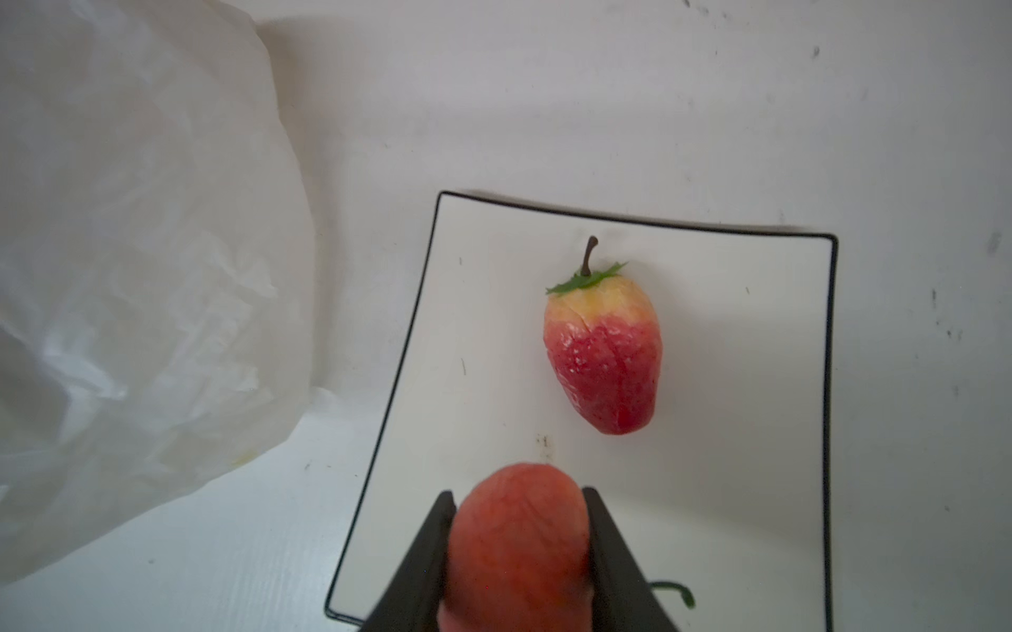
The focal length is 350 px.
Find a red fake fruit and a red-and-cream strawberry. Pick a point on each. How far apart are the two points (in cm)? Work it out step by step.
Red fake fruit: pixel (517, 547), depth ~ 7.0 cm
Red-and-cream strawberry: pixel (602, 356), depth ~ 15.5 cm
Difference across the image ~ 4.5 cm
Depth difference = 15.5 - 7.0 = 8.5 cm
Total distance = sqrt(difference across the image**2 + depth difference**2) = sqrt(4.5**2 + 8.5**2) = 9.6 cm
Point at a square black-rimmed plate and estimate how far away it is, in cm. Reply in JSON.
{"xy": [465, 328], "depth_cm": 21.3}
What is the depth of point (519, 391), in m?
0.20
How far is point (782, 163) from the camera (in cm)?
21.8
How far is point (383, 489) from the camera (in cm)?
19.4
